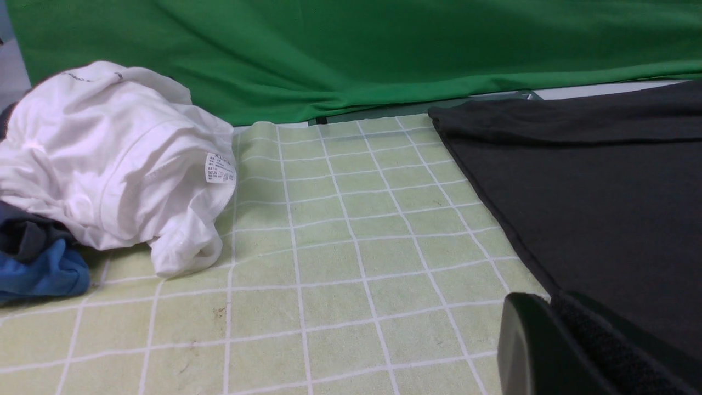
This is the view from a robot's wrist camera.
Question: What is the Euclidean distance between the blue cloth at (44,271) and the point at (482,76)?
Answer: 54.5 cm

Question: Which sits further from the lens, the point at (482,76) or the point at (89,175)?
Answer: The point at (482,76)

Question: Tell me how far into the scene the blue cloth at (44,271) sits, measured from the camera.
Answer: 32.7 cm

